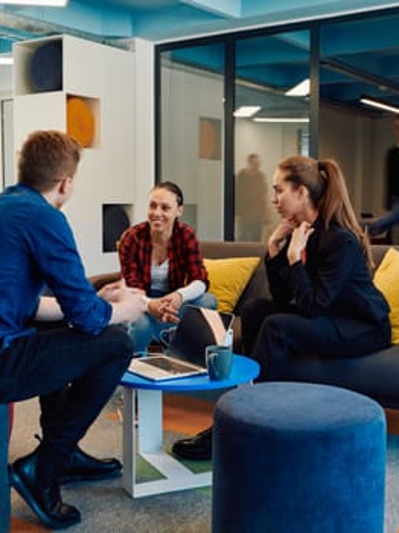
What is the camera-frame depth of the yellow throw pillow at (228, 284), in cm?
385.4
